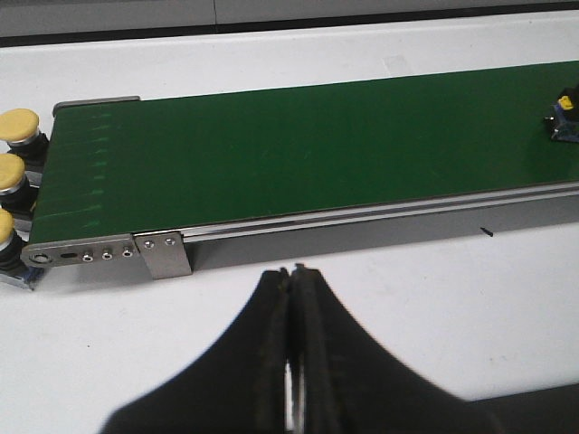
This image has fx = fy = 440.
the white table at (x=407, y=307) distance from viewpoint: 0.382 meters
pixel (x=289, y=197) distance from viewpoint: 0.361 meters
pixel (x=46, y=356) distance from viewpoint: 0.351 meters
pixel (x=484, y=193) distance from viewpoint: 0.370 meters
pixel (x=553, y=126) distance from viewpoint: 0.415 meters
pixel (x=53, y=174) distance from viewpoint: 0.370 meters
